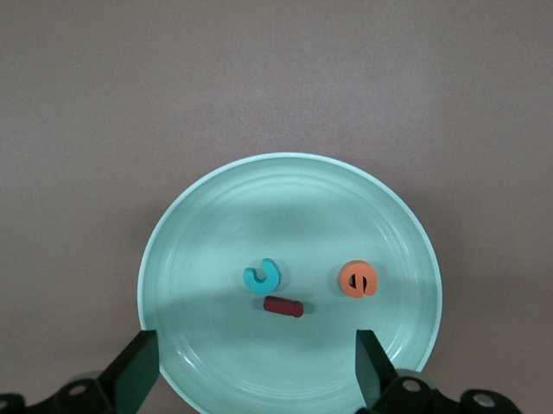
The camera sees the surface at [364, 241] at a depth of 23.0 cm.
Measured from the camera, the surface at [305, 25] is 21.9 cm away.
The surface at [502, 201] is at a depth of 22.9 cm.
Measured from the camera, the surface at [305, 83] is 22.4 cm away.
